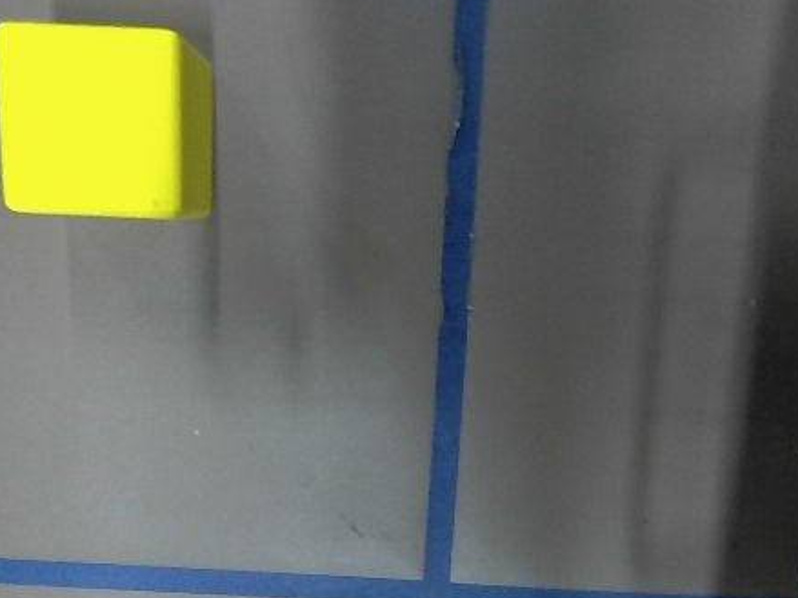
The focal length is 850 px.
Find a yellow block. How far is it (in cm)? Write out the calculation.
Position in the image: (104, 106)
Edge pixels: (103, 26), (103, 215)
Span in pixels = 215 - 26 = 189 px
True span: about 4.8 cm
Depth = focal length * true span / span in pixels = 850 * 4.8 / 189 = 21.6 cm
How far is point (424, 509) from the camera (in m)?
0.310
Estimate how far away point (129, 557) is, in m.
0.313
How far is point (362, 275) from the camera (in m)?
0.288
